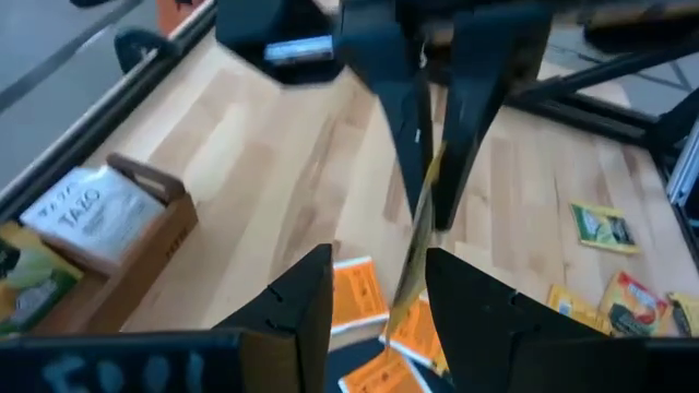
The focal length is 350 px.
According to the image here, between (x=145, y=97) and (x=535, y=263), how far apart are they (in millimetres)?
505

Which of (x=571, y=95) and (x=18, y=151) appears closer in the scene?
(x=571, y=95)

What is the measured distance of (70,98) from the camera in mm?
1513

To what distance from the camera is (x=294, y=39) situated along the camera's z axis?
0.164m

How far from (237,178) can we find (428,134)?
0.292 m

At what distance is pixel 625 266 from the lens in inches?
16.61

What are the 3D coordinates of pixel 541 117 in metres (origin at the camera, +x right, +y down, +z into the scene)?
(0.304, -0.133, 0.566)

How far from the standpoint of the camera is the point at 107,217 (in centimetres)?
28.8

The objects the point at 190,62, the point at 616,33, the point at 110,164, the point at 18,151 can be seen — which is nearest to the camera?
the point at 616,33

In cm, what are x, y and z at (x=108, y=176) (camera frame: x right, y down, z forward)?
(-20.6, -2.0, 29.7)

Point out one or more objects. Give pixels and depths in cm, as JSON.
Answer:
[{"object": "wooden tray", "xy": [120, 235], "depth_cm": 29.3}]

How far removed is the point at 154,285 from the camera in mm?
310

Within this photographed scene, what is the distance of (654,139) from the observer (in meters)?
0.553

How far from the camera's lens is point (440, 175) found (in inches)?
5.16

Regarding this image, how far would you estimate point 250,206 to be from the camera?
14.73 inches

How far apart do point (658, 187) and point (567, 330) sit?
24.42 inches

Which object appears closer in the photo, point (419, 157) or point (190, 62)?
point (419, 157)

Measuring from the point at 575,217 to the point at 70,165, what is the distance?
583 millimetres
